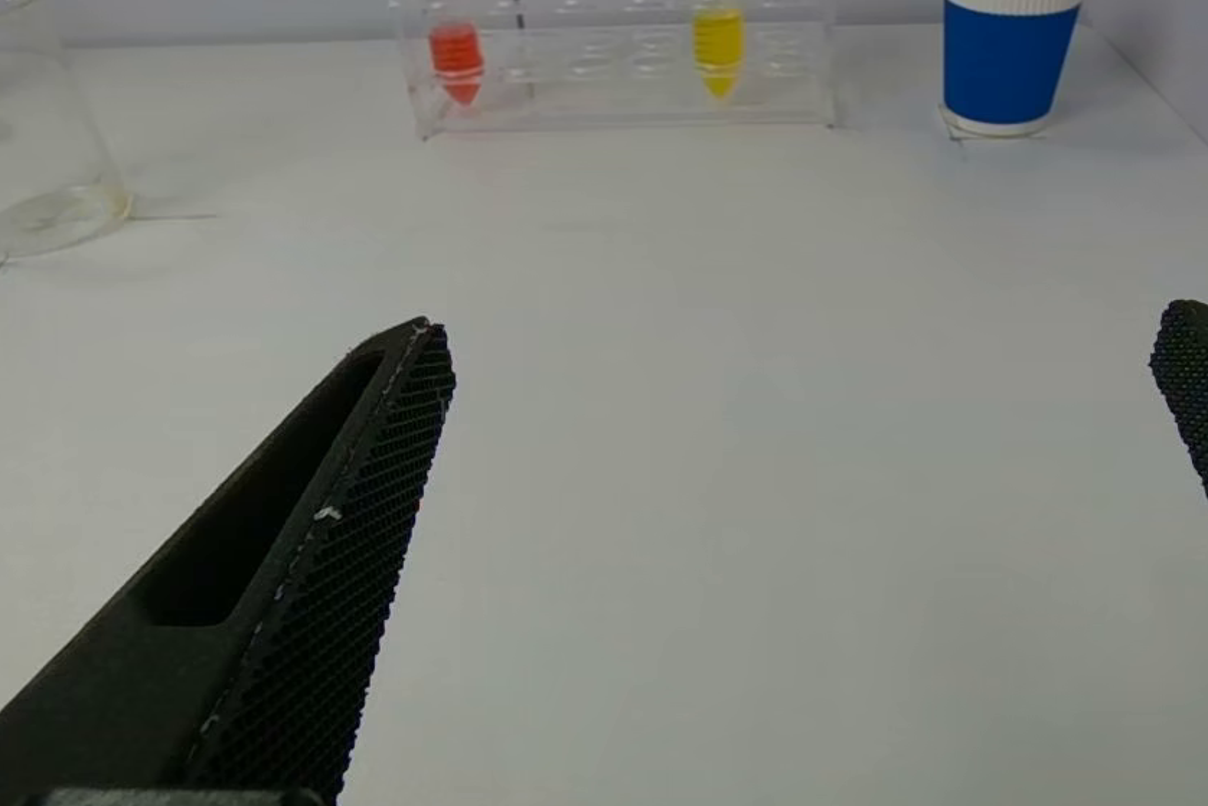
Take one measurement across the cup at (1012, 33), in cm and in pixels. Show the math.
Real span ~ 6.3 cm
Endpoints: (944, 33), (1071, 33)
Span in pixels = 1071 - 944 = 127 px
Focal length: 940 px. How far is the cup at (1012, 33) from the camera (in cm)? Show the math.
Distance = focal length * real span / span in pixels = 940 * 6.3 / 127 = 46.6 cm
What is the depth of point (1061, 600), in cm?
26.7
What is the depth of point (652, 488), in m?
0.307
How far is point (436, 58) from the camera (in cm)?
51.6
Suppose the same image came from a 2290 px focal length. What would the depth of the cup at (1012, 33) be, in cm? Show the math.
Distance = focal length * real span / span in pixels = 2290 * 6.3 / 127 = 113.6 cm
